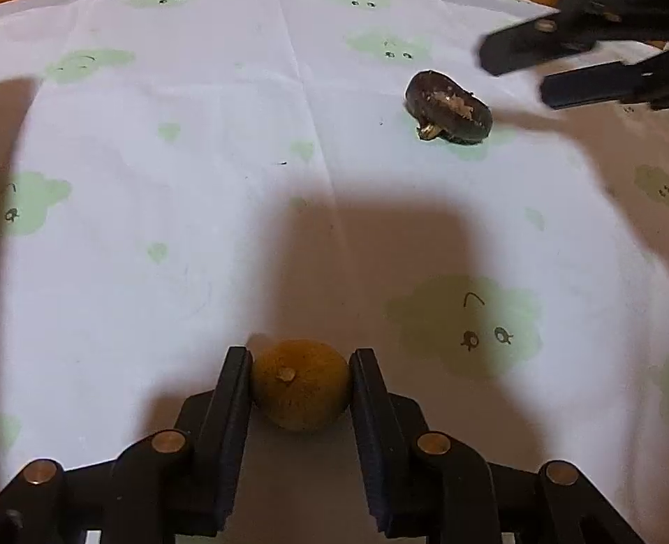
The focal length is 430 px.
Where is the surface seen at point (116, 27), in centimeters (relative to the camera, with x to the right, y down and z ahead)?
(-15.5, -17.6, 24.3)

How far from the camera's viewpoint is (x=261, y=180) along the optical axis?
17.7 cm

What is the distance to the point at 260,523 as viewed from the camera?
0.104 m

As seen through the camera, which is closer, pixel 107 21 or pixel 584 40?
pixel 584 40

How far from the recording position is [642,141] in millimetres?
286

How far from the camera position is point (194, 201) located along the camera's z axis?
164 millimetres

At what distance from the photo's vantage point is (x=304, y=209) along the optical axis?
0.172 meters

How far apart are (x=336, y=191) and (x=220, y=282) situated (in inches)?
2.61

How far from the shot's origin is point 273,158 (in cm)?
18.7

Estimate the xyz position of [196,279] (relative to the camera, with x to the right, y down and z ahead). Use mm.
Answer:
(-48, 3, 145)

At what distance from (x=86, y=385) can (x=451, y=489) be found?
0.109 meters

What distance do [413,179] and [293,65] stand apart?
0.110 meters

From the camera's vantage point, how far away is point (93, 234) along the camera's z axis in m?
0.146

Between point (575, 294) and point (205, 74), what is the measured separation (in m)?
0.226

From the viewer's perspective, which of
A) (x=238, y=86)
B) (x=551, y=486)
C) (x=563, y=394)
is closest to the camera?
(x=551, y=486)

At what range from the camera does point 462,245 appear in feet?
0.581

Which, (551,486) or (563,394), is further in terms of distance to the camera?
(563,394)
